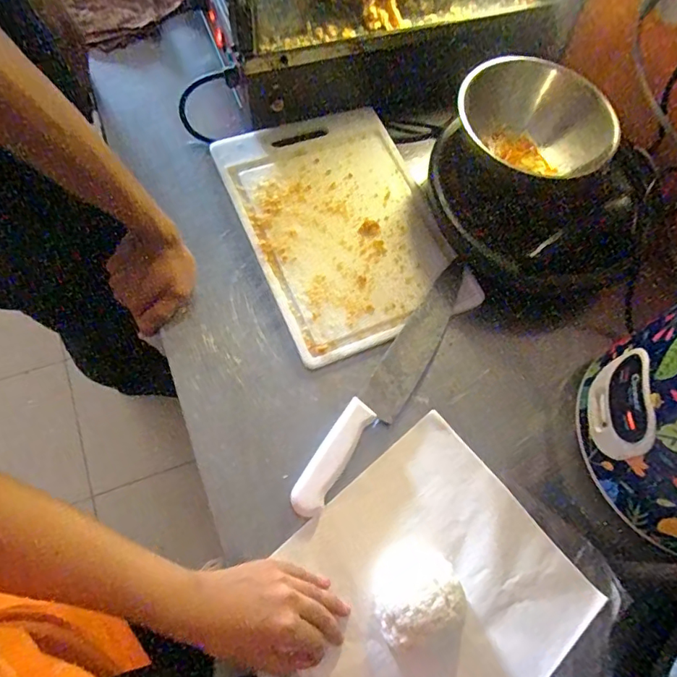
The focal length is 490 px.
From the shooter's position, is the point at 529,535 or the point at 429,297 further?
the point at 429,297

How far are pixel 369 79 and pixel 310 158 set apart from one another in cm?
13.5

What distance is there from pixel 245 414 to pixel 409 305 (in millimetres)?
232

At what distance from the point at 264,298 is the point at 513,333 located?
1.018 feet

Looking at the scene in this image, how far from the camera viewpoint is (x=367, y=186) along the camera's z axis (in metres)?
0.65

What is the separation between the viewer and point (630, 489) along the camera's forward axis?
1.538 ft

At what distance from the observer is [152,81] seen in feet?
2.31

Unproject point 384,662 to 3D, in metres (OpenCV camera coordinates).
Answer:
(0.042, 0.299, 0.450)

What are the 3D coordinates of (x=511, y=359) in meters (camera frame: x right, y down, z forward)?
(0.210, 0.025, 0.594)

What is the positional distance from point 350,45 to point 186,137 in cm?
25.2

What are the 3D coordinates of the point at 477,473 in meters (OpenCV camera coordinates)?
(0.148, 0.144, 0.520)

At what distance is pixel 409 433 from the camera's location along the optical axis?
1.746ft

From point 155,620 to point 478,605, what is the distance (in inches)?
11.63

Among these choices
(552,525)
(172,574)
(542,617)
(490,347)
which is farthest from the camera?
(490,347)

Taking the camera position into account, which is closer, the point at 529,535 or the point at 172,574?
the point at 172,574

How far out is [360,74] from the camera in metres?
0.65

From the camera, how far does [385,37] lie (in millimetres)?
612

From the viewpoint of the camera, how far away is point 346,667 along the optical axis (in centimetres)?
44.4

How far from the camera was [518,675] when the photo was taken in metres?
0.45

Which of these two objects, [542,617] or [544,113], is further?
[544,113]

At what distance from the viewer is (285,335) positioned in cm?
56.8

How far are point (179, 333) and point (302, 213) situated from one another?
0.22 m

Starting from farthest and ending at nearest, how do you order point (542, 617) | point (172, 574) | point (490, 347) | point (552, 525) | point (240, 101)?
point (240, 101), point (490, 347), point (552, 525), point (542, 617), point (172, 574)
